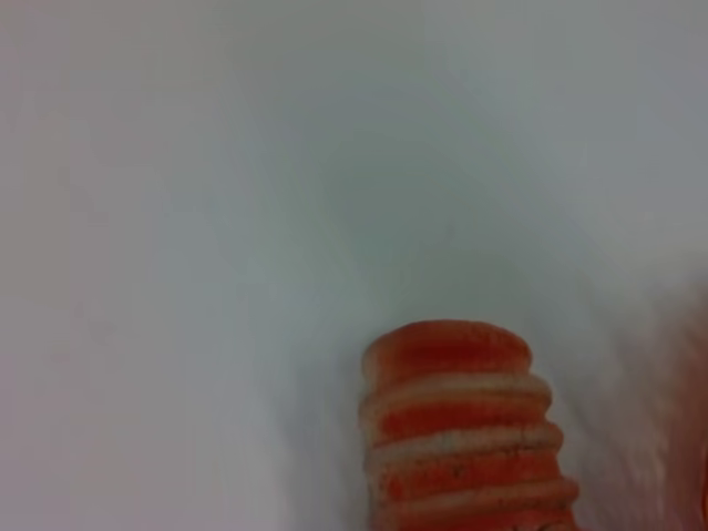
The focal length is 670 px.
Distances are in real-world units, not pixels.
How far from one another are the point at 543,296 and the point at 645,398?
0.165 ft

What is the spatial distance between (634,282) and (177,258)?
0.17m

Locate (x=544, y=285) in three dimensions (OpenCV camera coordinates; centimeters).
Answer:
(7.2, 0.8, 25.7)

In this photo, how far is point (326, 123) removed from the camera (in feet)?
0.87

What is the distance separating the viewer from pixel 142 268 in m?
0.22

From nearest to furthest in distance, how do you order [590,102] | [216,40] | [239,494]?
[239,494]
[216,40]
[590,102]

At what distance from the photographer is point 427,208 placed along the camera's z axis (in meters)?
0.26

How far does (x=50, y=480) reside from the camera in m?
0.19

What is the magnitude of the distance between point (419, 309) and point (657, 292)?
101 mm

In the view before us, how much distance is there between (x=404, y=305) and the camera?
238 millimetres

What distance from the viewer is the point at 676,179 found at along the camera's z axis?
0.30m

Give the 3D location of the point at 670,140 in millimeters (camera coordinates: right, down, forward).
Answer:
(144, -57, 311)

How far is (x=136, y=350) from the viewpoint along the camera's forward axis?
207mm

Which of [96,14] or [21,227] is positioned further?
[96,14]

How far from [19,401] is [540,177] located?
20.7 cm

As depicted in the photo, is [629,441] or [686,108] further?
[686,108]

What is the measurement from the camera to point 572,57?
319mm

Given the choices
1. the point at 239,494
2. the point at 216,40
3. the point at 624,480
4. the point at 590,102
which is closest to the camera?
the point at 239,494

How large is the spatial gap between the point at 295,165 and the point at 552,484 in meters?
0.14

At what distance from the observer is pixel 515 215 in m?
0.27

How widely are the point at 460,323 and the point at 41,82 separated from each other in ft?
0.55

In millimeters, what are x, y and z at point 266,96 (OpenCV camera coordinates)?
(-34, -66, 263)

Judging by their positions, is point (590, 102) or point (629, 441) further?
point (590, 102)
